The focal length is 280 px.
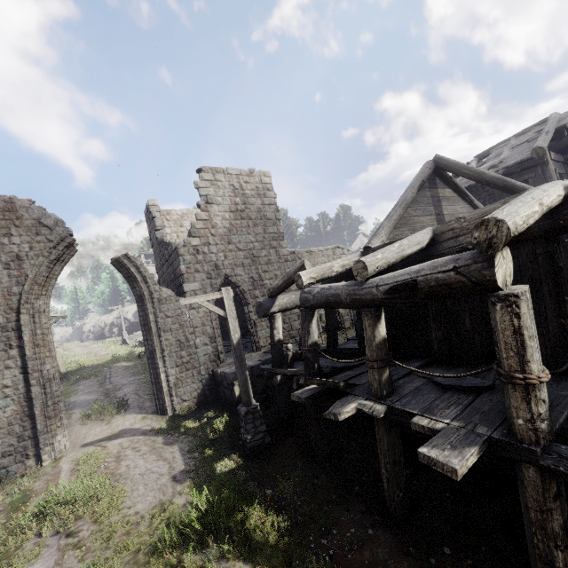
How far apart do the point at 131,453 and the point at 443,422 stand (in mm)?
9220

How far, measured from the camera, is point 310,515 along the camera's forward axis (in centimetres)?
567

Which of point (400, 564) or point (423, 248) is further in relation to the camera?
point (423, 248)

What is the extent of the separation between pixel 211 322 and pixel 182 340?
1477 mm

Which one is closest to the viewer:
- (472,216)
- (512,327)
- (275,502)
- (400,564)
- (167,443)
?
(512,327)

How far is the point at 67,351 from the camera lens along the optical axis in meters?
35.5

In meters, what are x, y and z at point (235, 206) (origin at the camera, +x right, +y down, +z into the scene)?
(-2.53, -4.06, 14.84)

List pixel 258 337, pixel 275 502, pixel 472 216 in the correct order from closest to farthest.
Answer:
pixel 472 216 < pixel 275 502 < pixel 258 337

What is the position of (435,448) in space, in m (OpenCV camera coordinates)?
(1.93, 2.10, 3.62)

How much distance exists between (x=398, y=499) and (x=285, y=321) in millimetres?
10333

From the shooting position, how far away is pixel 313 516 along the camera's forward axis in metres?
5.64

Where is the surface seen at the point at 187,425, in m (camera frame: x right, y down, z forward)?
(-3.43, 5.04, 10.11)

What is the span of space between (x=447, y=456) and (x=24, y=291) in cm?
1265

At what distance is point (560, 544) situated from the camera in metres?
3.20

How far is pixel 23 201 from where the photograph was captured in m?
10.3

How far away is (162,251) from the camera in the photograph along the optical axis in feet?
49.8

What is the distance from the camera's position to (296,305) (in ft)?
31.9

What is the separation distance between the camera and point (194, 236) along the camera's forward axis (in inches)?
524

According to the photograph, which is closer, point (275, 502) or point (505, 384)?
point (505, 384)

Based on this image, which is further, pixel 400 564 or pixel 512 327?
pixel 400 564

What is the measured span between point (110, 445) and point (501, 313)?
38.9 feet

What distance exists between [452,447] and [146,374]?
18.5 metres

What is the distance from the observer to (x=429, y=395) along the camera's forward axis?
4.97 m
